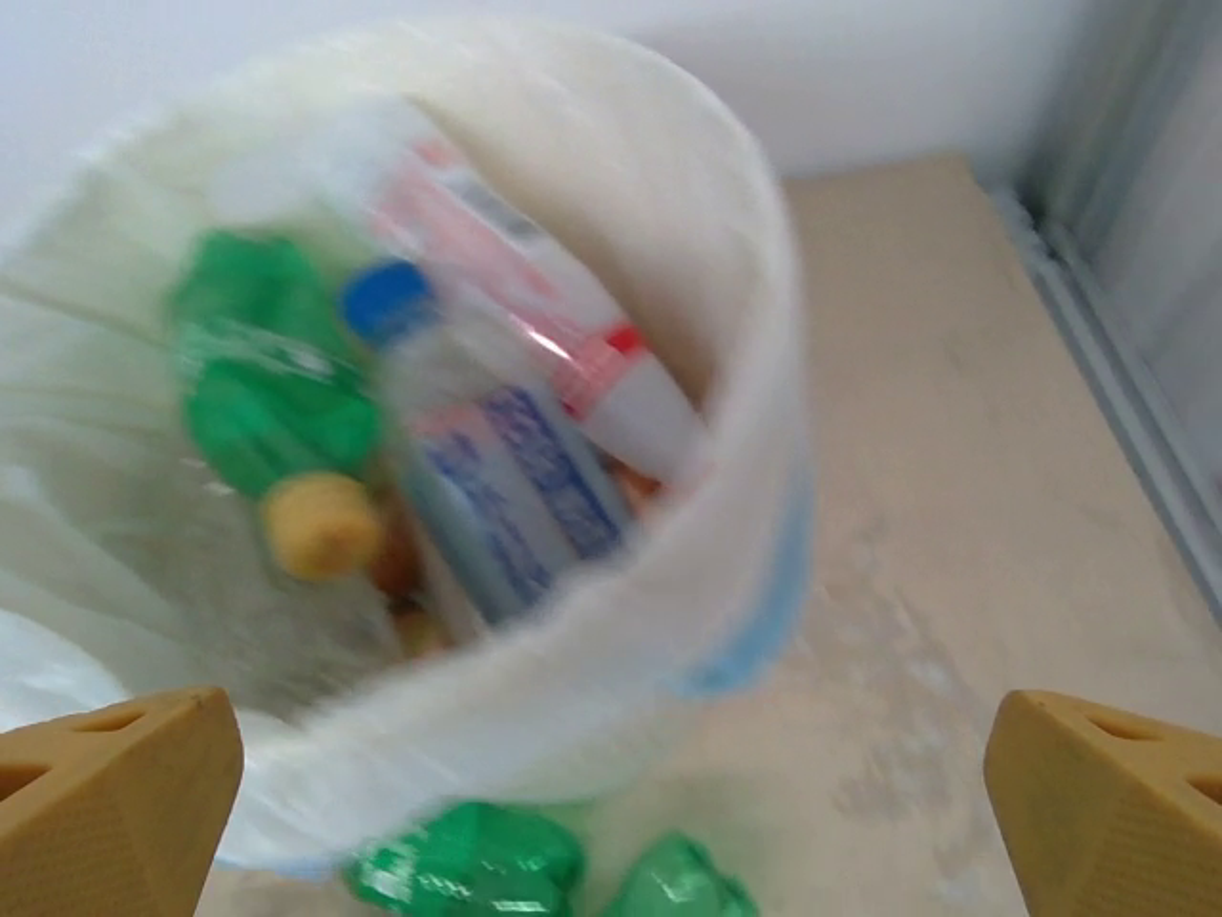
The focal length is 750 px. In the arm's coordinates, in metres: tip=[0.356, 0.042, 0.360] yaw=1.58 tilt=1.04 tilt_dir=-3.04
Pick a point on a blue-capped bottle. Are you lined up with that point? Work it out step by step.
Blue-capped bottle: pixel (487, 469)
Spot straight below the gripper: (719, 872)
Gap right in the picture ≈ -0.056 m
Gap up in the picture ≈ 0.101 m
Picture right, in the arm's axes = (cos(yaw), sin(yaw)) = (cos(1.58), sin(1.58)) = (-0.009, 1.000)
Picture up, in the arm's axes = (-sin(yaw), cos(yaw)) = (-1.000, -0.009)
Move = gap right × picture right + gap up × picture up = -0.056 × (-0.009, 1.000) + 0.101 × (-1.000, -0.009) = (-0.100, -0.057) m
Goal = tip + move = (0.356, 0.042) + (-0.100, -0.057) = (0.256, -0.015) m
Distance to move = √((-0.100)² + (-0.057)²) = 0.115 m
Lined up (within 0.02 m)? 0.115 ≥ 0.02, so no
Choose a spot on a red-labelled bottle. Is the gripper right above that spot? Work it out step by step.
Red-labelled bottle: pixel (573, 316)
Spot straight below the gripper: (719, 872)
Gap right in the picture ≈ -0.031 m
Gap up in the picture ≈ 0.165 m
Picture right, in the arm's axes = (cos(yaw), sin(yaw)) = (cos(1.58), sin(1.58)) = (-0.009, 1.000)
Picture up, in the arm's axes = (-sin(yaw), cos(yaw)) = (-1.000, -0.009)
Move = gap right × picture right + gap up × picture up = -0.031 × (-0.009, 1.000) + 0.165 × (-1.000, -0.009) = (-0.165, -0.032) m
Goal = tip + move = (0.356, 0.042) + (-0.165, -0.032) = (0.191, 0.010) m
Distance to move = √((-0.165)² + (-0.032)²) = 0.168 m
Lined up (within 0.02 m)? 0.168 ≥ 0.02, so no
